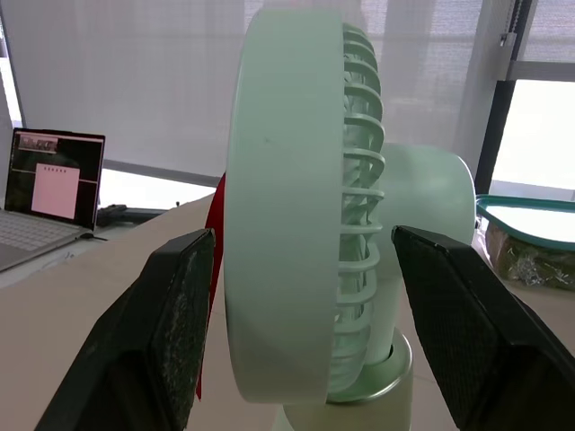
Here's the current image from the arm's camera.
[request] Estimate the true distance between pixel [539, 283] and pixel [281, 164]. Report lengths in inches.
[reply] 16.9 inches
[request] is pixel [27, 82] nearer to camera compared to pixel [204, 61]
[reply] no
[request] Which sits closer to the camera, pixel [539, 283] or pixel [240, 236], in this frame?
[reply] pixel [240, 236]
